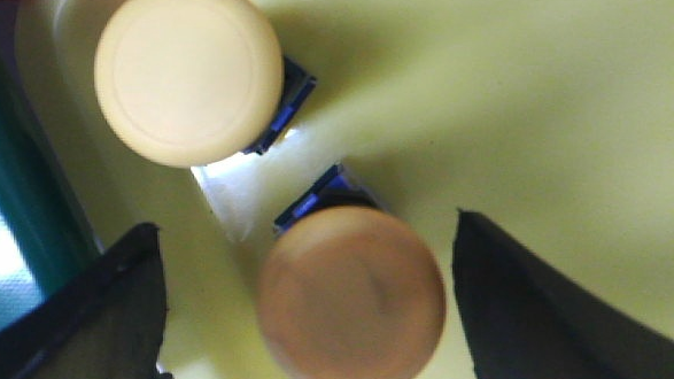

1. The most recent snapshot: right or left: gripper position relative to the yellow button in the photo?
Right
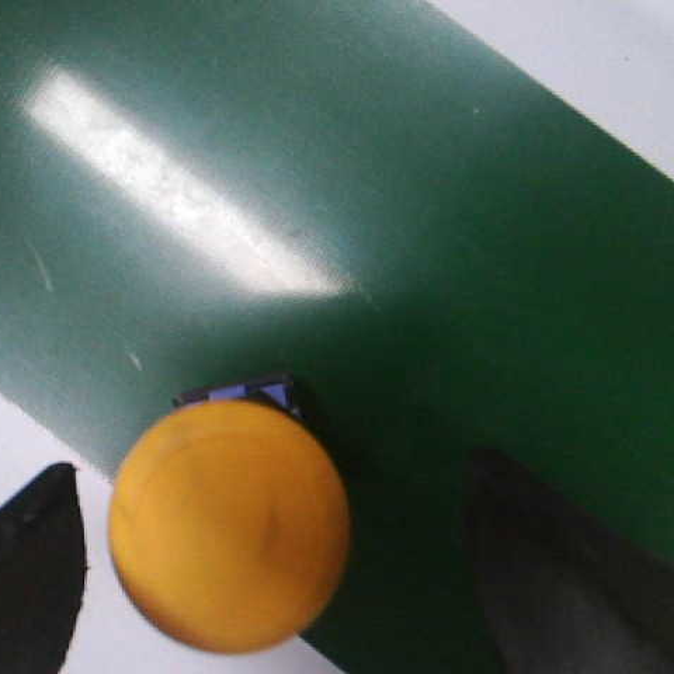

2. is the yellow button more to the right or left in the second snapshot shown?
Left
